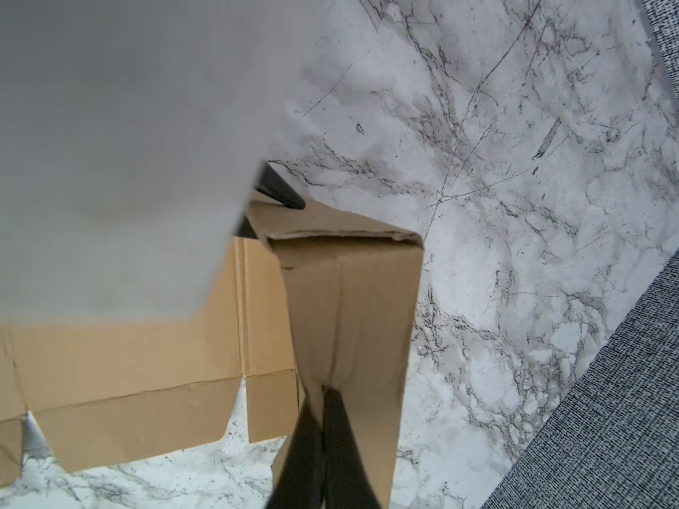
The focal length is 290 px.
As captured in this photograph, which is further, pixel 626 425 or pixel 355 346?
pixel 626 425

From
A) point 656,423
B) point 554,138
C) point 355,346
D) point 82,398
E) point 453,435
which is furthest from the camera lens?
point 656,423

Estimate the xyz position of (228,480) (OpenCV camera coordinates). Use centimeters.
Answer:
(-10.4, 19.6, 26.6)

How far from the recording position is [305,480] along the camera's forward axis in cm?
6.2

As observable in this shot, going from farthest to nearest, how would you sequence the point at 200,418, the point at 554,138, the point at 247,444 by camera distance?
the point at 554,138, the point at 247,444, the point at 200,418

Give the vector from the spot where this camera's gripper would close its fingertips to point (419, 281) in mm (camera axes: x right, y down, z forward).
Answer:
(33, -39, 11)

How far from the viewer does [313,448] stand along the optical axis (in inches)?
2.77

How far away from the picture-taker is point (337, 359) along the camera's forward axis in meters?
0.093

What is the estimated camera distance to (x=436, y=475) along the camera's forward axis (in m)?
0.364

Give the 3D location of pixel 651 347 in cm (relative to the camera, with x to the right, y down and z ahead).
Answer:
(45.6, 12.6, 44.2)

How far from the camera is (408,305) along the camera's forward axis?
10.6 centimetres

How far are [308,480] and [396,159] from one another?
0.232m

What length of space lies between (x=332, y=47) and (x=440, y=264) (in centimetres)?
20.4

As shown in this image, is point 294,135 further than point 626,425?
No

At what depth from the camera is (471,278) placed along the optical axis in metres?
0.310

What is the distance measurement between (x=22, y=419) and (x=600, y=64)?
58.6 centimetres

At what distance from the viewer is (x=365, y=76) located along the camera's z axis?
8.85 inches

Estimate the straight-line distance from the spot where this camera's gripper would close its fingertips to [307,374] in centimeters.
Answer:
1.8

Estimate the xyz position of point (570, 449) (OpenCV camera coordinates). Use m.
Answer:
(0.339, 0.267, 0.443)

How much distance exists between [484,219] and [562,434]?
0.383 metres

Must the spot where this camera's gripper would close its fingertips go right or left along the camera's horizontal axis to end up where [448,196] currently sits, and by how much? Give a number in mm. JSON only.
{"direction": "right", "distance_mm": 108}

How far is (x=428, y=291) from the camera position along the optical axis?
296mm

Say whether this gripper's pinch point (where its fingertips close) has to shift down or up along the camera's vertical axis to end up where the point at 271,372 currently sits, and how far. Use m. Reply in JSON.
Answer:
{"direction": "down", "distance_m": 0.047}

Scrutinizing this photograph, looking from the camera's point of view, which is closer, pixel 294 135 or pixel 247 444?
pixel 294 135

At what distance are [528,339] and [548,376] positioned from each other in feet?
0.249

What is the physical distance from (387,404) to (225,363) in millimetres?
169

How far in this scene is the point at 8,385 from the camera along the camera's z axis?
7.11 inches
